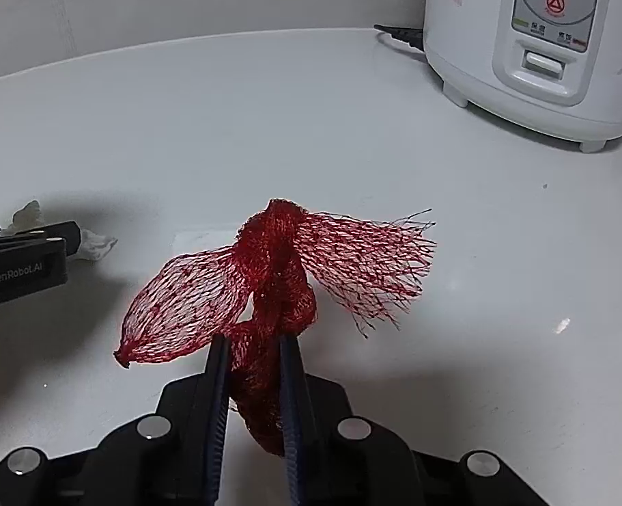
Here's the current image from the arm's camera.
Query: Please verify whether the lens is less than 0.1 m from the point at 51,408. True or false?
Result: false
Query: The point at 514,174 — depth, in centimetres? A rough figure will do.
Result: 28
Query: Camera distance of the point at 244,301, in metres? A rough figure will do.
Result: 0.12
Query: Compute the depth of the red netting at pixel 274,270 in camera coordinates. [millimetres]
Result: 124
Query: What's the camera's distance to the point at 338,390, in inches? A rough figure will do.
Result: 4
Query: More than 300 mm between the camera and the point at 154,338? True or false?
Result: false
